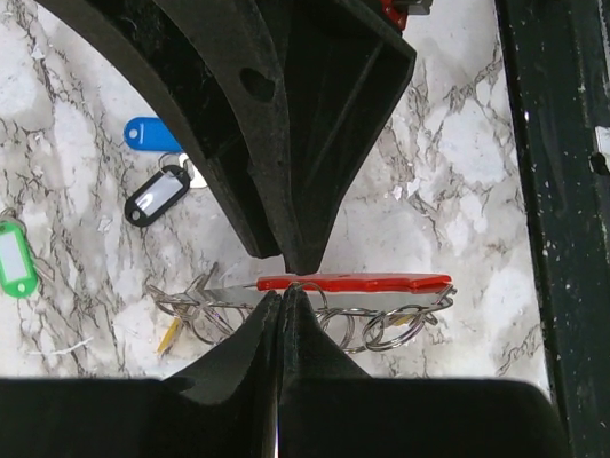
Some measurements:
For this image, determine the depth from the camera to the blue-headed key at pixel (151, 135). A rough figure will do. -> 11 inches
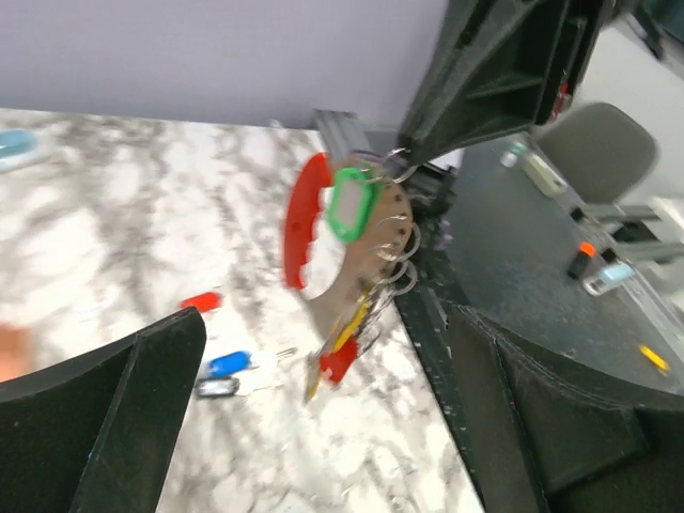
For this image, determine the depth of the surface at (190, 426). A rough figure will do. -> 16 inches
